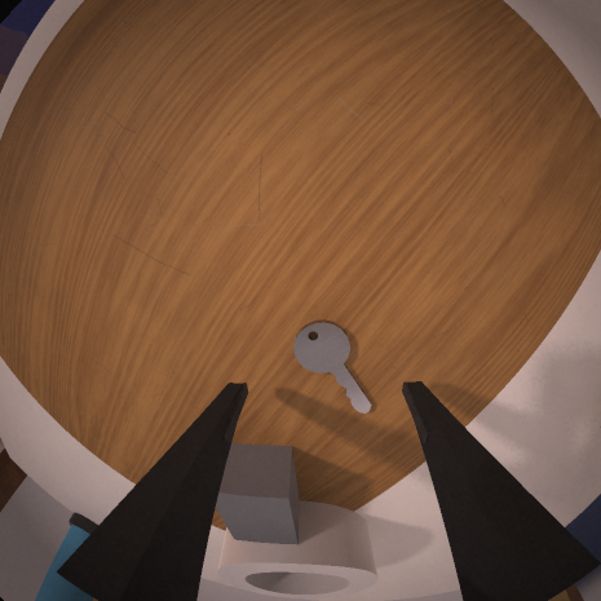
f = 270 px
What distance is the roll of tape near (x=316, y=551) from the robot's fingertips (centimetres)?
11.0 cm
Does the end effector have to travel left to line up with the block near (x=260, y=494)?
yes
Is the spot at (x=414, y=278) less than 3 cm from the gripper's fingertips?
no
